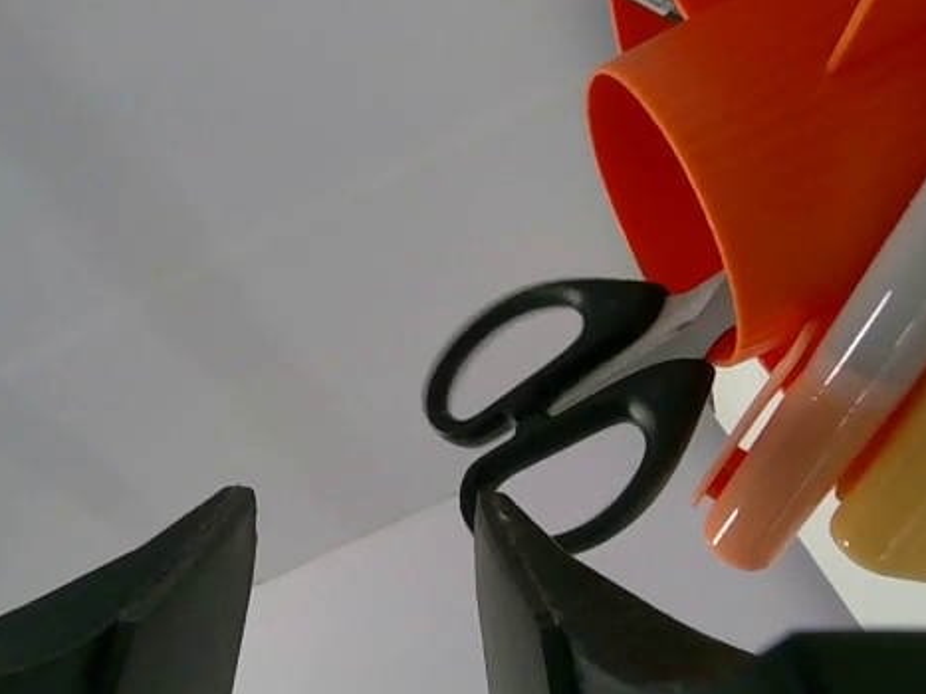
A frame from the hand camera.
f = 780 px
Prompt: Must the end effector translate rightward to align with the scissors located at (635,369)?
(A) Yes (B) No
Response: A

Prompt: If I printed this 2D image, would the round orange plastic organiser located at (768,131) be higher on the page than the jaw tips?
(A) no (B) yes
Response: B

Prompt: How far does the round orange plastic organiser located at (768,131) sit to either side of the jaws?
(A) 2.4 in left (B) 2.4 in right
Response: B

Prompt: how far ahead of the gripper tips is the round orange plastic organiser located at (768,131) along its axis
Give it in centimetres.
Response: 2.4 cm

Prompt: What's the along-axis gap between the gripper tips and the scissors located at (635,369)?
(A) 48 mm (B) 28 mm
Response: B

